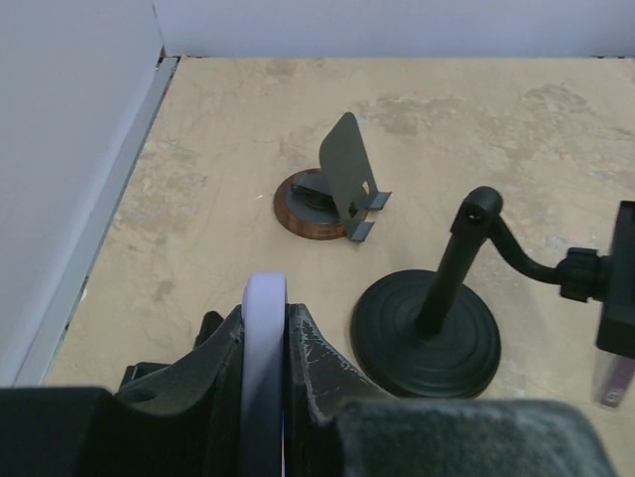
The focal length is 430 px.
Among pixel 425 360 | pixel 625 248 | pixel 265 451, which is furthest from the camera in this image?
pixel 425 360

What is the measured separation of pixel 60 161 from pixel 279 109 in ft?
0.85

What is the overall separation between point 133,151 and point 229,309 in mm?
256

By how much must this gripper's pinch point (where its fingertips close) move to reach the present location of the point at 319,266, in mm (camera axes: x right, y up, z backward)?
(17, 1, -232)

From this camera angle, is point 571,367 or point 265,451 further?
point 571,367

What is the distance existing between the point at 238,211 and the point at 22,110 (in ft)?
0.65

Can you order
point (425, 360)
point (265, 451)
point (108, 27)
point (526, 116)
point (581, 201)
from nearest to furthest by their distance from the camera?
point (265, 451) < point (425, 360) < point (581, 201) < point (108, 27) < point (526, 116)

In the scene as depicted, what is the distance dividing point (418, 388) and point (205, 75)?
0.50 m

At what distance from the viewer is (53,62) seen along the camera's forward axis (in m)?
0.37

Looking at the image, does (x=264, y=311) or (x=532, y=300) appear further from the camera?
(x=532, y=300)

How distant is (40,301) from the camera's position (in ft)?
1.14

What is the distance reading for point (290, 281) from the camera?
36.8 cm

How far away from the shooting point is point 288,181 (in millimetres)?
439

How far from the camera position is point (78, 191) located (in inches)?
16.31

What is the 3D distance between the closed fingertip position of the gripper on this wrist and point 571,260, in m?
0.15

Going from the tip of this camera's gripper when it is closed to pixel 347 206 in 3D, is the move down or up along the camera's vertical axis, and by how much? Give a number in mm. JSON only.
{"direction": "up", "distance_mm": 55}

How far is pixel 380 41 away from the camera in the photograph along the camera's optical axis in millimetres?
659

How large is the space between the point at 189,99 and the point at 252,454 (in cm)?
52.7

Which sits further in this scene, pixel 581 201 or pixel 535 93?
pixel 535 93

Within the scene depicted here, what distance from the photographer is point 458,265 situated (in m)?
0.26

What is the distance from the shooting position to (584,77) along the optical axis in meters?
0.59

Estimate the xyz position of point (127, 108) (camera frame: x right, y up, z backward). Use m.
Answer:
(-0.239, 0.162, -0.523)

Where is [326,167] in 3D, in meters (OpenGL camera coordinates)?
(0.007, 0.057, -0.348)

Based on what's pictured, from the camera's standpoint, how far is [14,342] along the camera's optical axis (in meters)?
0.32

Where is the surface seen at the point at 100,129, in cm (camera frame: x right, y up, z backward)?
(-24.0, 12.0, -45.8)

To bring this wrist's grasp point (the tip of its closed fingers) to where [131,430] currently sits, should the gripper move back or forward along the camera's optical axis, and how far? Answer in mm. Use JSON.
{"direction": "back", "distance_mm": 106}

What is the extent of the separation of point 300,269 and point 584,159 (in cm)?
34.4
